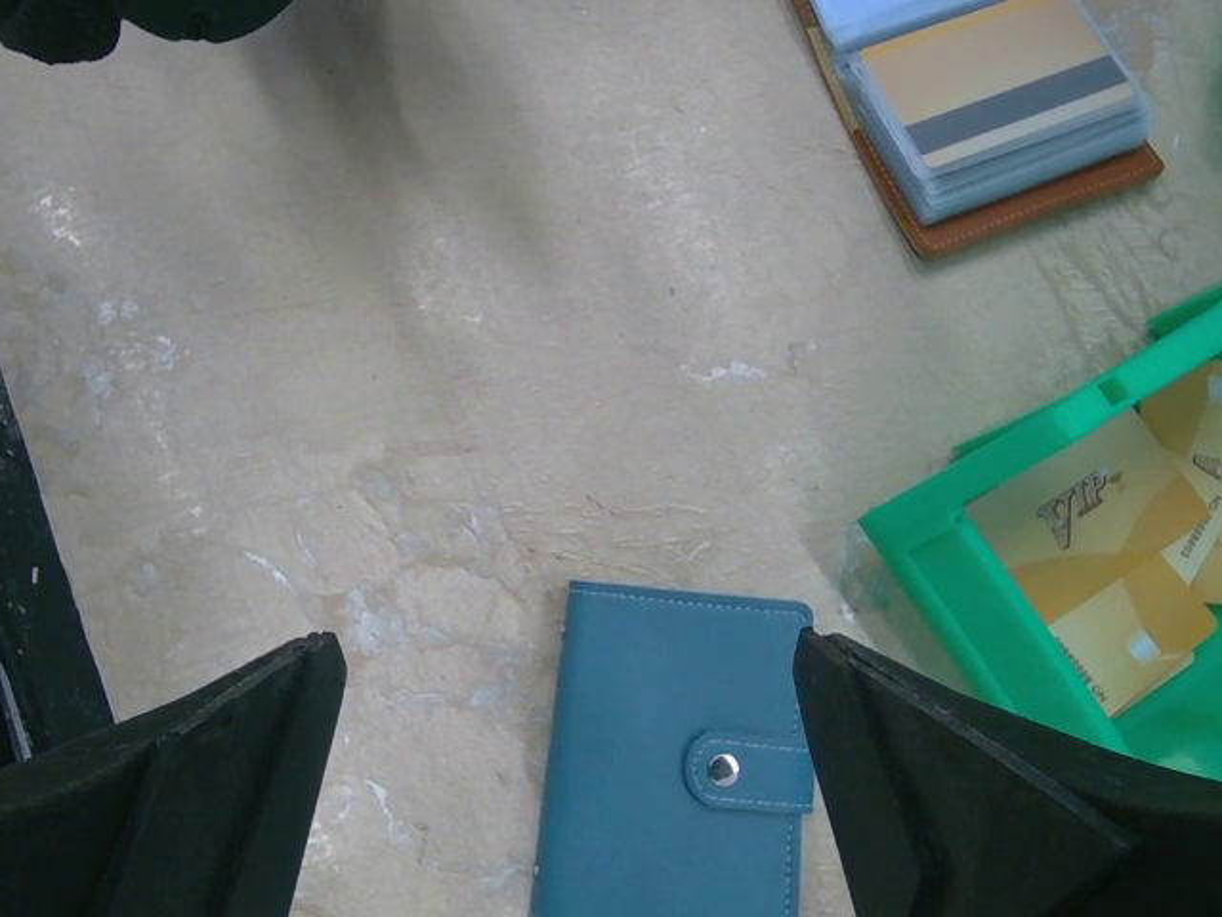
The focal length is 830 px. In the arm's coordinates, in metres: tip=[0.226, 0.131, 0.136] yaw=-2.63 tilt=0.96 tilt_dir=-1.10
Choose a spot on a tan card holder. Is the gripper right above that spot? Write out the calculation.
Tan card holder: pixel (1135, 167)
Going straight down, the gripper lands at: (554, 604)
Error right in the image ~ 0.213 m
Error up in the image ~ 0.157 m
Image right, in the arm's axes = (cos(yaw), sin(yaw)) = (cos(-2.63), sin(-2.63)) = (-0.872, -0.490)
Image up, in the arm's axes = (-sin(yaw), cos(yaw)) = (0.490, -0.872)
Move = error right * image right + error up * image up = 0.213 * (-0.872, -0.490) + 0.157 * (0.490, -0.872) = (-0.109, -0.241) m
New position = tip + move = (0.226, 0.131) + (-0.109, -0.241) = (0.117, -0.110) m
Length of the move = sqrt((-0.109)**2 + (-0.241)**2) = 0.265 m
Lined up (within 0.02 m)? 0.265 >= 0.02, so no
